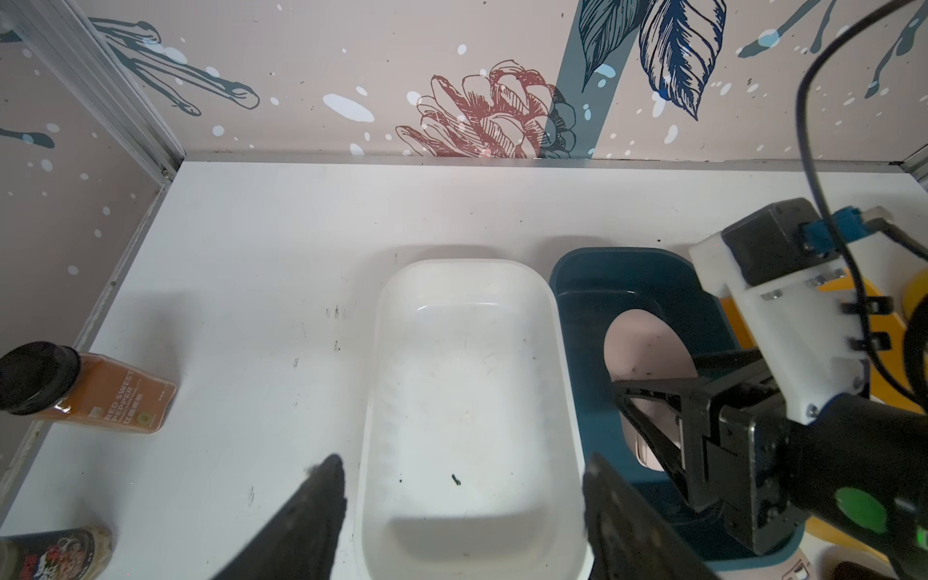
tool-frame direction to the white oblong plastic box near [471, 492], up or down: down
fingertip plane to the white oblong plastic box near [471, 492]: 11 centimetres
